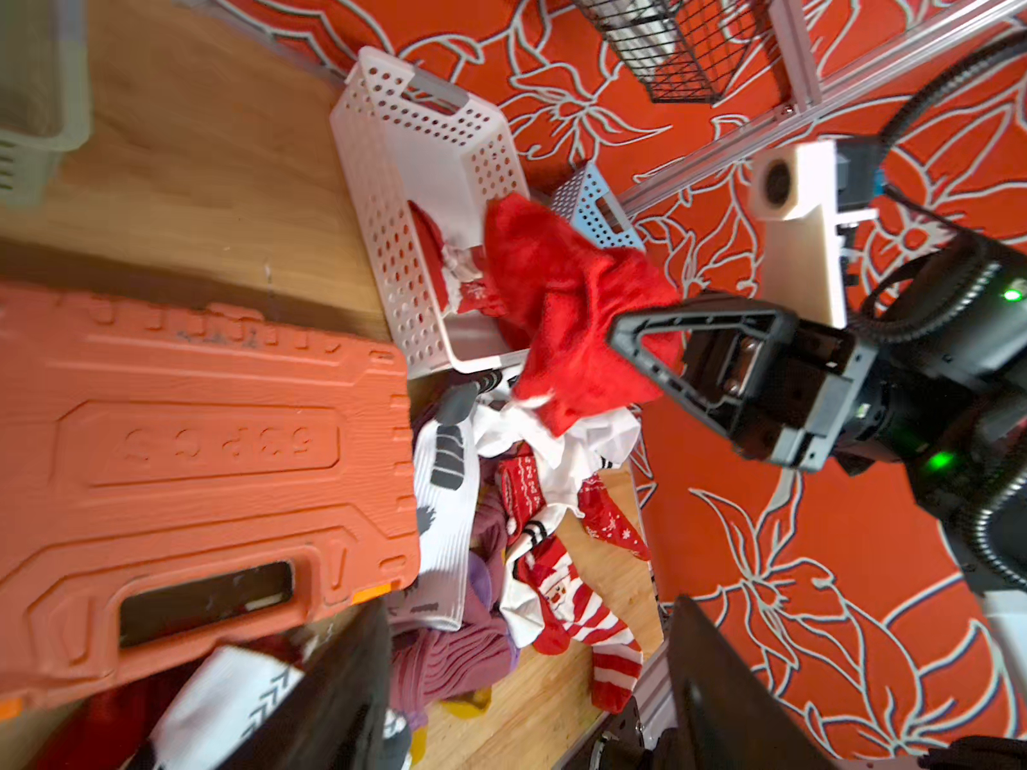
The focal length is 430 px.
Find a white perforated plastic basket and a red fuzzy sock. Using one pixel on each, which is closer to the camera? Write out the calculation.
White perforated plastic basket: pixel (371, 166), depth ≈ 40.5 cm
Red fuzzy sock: pixel (564, 299), depth ≈ 21.2 cm
Comparison: 21.2 < 40.5
Closer to the camera: red fuzzy sock
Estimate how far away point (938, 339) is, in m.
0.215
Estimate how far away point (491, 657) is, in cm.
40.8
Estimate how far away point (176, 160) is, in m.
0.328
